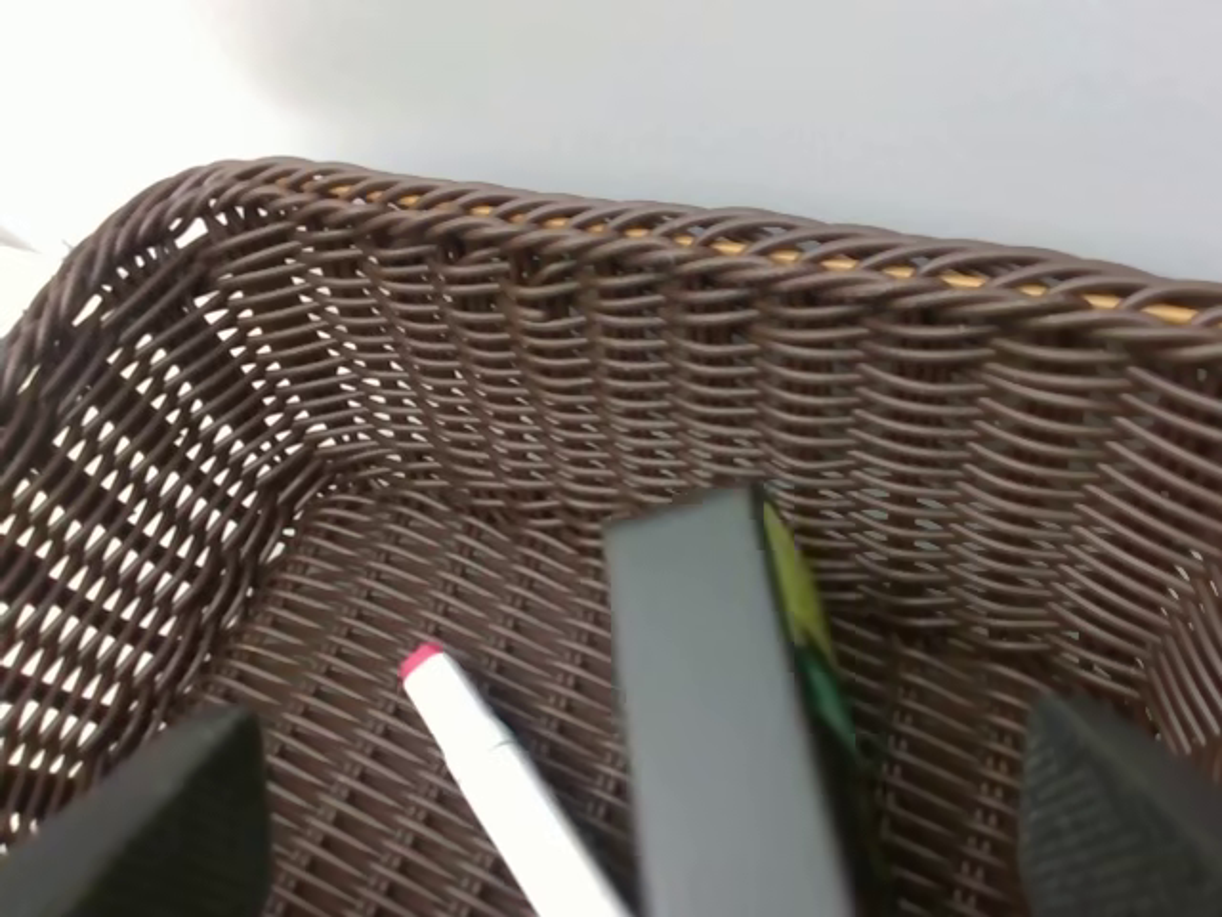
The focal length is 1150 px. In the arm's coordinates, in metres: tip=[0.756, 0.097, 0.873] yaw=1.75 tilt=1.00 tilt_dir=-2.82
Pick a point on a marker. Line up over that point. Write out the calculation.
Marker: at (510, 801)
Going straight down, the gripper lands at: (743, 915)
Error right in the picture: about -0.056 m
Error up in the picture: about 0.039 m
Picture right, in the arm's axes = (cos(yaw), sin(yaw)) = (cos(1.75), sin(1.75)) = (-0.178, 0.984)
Picture up, in the arm's axes = (-sin(yaw), cos(yaw)) = (-0.984, -0.178)
Move = error right * picture right + error up * picture up = -0.056 * (-0.178, 0.984) + 0.039 * (-0.984, -0.178) = (-0.028, -0.062) m
Target = tip + move = (0.756, 0.097) + (-0.028, -0.062) = (0.728, 0.035) m
Length of the move = sqrt((-0.028)^2 + (-0.062)^2) = 0.068 m
Lined up before moving (within 0.02 m)? 0.068 >= 0.02, so no
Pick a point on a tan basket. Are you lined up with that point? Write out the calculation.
Tan basket: at (333, 415)
Going straight down, the gripper lands at: (743, 915)
Error right in the picture: about -0.107 m
Error up in the picture: about 0.144 m
Picture right, in the arm's axes = (cos(yaw), sin(yaw)) = (cos(1.75), sin(1.75)) = (-0.178, 0.984)
Picture up, in the arm's axes = (-sin(yaw), cos(yaw)) = (-0.984, -0.178)
Move = error right * picture right + error up * picture up = -0.107 * (-0.178, 0.984) + 0.144 * (-0.984, -0.178) = (-0.123, -0.131) m
Target = tip + move = (0.756, 0.097) + (-0.123, -0.131) = (0.633, -0.034) m
Length of the move = sqrt((-0.123)^2 + (-0.131)^2) = 0.180 m
Lined up (within 0.02 m)? 0.180 >= 0.02, so no
